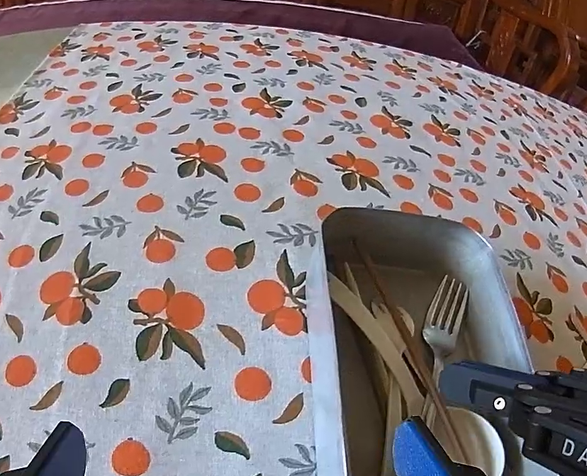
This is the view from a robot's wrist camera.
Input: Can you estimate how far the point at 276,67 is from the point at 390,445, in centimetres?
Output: 45.6 centimetres
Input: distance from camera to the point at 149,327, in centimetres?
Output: 25.0 centimetres
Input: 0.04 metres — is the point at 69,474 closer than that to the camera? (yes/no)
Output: No
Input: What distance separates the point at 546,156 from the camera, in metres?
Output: 0.521 metres
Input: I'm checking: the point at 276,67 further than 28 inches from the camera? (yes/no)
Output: No
